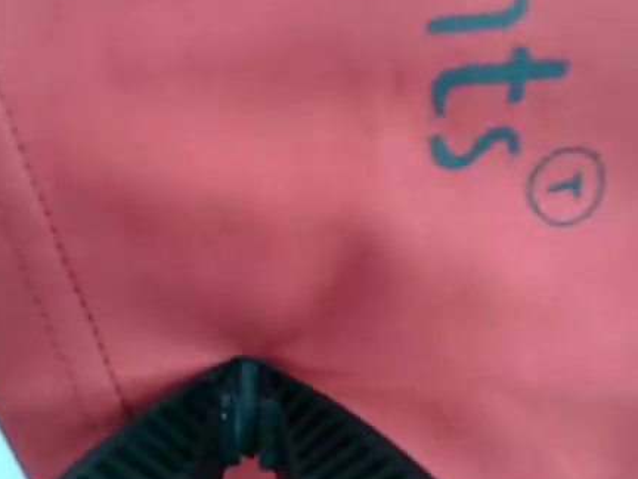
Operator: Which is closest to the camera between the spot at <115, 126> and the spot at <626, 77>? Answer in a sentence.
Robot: The spot at <115, 126> is closer to the camera.
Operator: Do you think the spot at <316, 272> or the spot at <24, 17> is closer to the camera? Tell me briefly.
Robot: Looks like the spot at <24, 17>.
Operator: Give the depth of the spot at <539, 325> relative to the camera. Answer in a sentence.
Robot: The depth is 14.0 cm.
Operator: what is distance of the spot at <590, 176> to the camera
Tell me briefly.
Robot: 13.4 cm from the camera.
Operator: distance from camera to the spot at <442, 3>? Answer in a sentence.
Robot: The spot at <442, 3> sits about 11.7 cm away.
